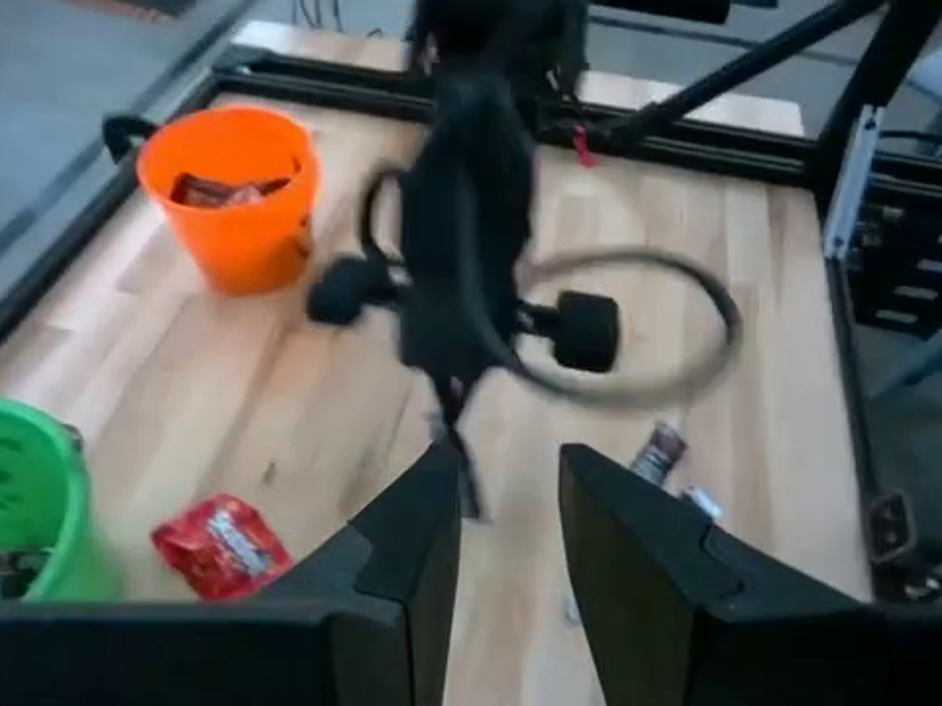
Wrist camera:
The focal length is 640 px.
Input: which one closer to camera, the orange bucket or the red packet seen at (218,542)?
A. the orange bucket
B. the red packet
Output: B. the red packet
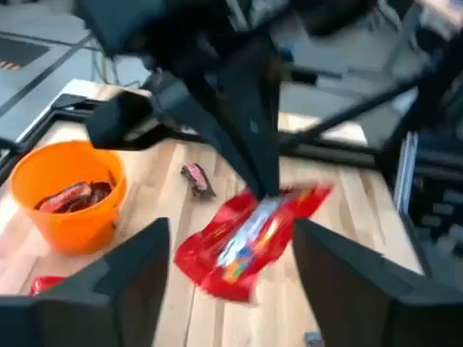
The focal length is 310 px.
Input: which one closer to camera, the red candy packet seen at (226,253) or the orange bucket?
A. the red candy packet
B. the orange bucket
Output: A. the red candy packet
